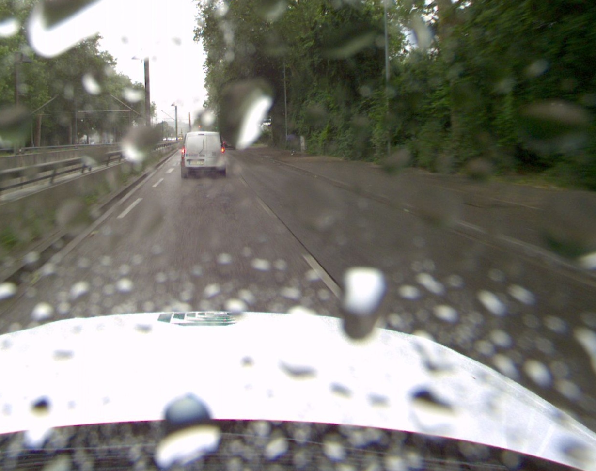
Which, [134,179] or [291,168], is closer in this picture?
[134,179]

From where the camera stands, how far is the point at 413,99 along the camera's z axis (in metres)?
21.2

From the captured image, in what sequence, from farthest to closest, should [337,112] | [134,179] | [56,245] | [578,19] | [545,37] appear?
[337,112], [134,179], [545,37], [578,19], [56,245]

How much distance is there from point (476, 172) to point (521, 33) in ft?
17.8

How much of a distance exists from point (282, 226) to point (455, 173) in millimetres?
10716

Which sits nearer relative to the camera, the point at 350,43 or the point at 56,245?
the point at 56,245

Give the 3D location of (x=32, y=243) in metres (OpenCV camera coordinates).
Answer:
(-3.47, 0.18, 5.74)

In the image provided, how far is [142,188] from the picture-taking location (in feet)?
44.4

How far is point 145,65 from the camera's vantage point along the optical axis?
25.1 metres

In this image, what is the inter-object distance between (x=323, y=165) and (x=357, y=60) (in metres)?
9.80

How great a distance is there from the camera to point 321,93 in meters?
38.8

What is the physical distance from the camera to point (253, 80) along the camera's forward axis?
52750 mm

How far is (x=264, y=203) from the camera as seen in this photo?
10867mm

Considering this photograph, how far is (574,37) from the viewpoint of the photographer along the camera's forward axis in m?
10.7

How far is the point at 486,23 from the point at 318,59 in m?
13.8

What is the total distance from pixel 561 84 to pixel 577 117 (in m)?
0.86

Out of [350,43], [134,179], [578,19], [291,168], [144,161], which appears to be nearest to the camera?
[578,19]

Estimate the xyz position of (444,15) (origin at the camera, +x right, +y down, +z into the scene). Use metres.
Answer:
(5.55, -8.36, 18.58)

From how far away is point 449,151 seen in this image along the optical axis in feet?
59.3

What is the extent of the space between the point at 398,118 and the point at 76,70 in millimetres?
61734

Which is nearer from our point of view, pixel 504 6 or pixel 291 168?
pixel 504 6

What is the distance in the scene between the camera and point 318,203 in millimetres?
11173

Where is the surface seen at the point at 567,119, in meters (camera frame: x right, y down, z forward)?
(6.35, -2.90, 12.87)
